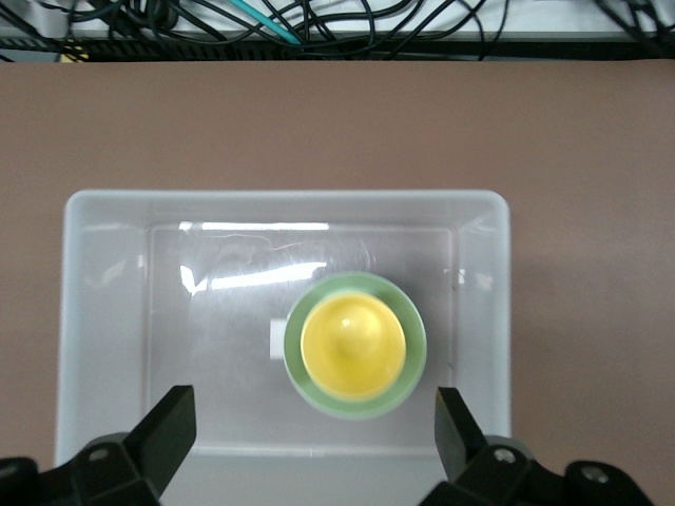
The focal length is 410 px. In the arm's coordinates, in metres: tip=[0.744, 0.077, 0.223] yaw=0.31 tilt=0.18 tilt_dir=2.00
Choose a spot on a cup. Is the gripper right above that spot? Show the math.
Cup: pixel (352, 345)
Going straight down, the gripper lands at: (331, 358)
Offset right in the image ≈ 0.015 m
Offset up in the image ≈ 0.009 m
Image right, in the arm's axes = (cos(yaw), sin(yaw)) = (cos(0.31), sin(0.31)) = (0.952, 0.305)
Image up, in the arm's axes = (-sin(yaw), cos(yaw)) = (-0.305, 0.952)
Move = offset right × image right + offset up × image up = 0.015 × (0.952, 0.305) + 0.009 × (-0.305, 0.952) = (0.012, 0.013) m
Target = tip + move = (0.744, 0.077) + (0.012, 0.013) = (0.756, 0.090) m
Distance to move = √(0.012² + 0.013²) = 0.018 m
Lined up (within 0.02 m)? 0.018 < 0.02, so yes
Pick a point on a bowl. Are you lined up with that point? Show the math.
Bowl: pixel (415, 353)
Going straight down, the gripper lands at: (331, 358)
Offset right in the image ≈ 0.066 m
Offset up in the image ≈ -0.002 m
Image right, in the arm's axes = (cos(yaw), sin(yaw)) = (cos(0.31), sin(0.31)) = (0.952, 0.305)
Image up, in the arm's axes = (-sin(yaw), cos(yaw)) = (-0.305, 0.952)
Move = offset right × image right + offset up × image up = 0.066 × (0.952, 0.305) + (-0.002) × (-0.305, 0.952) = (0.063, 0.018) m
Target = tip + move = (0.744, 0.077) + (0.063, 0.018) = (0.807, 0.095) m
Distance to move = √(0.063² + 0.018²) = 0.066 m
Lined up (within 0.02 m)? 0.066 ≥ 0.02, so no
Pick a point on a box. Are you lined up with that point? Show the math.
Box: pixel (107, 201)
Going straight down, the gripper lands at: (331, 358)
Offset right in the image ≈ -0.168 m
Offset up in the image ≈ 0.120 m
Image right, in the arm's axes = (cos(yaw), sin(yaw)) = (cos(0.31), sin(0.31)) = (0.952, 0.305)
Image up, in the arm's axes = (-sin(yaw), cos(yaw)) = (-0.305, 0.952)
Move = offset right × image right + offset up × image up = -0.168 × (0.952, 0.305) + 0.120 × (-0.305, 0.952) = (-0.197, 0.063) m
Target = tip + move = (0.744, 0.077) + (-0.197, 0.063) = (0.547, 0.140) m
Distance to move = √((-0.197)² + 0.063²) = 0.207 m
Lined up (within 0.02 m)? 0.207 ≥ 0.02, so no
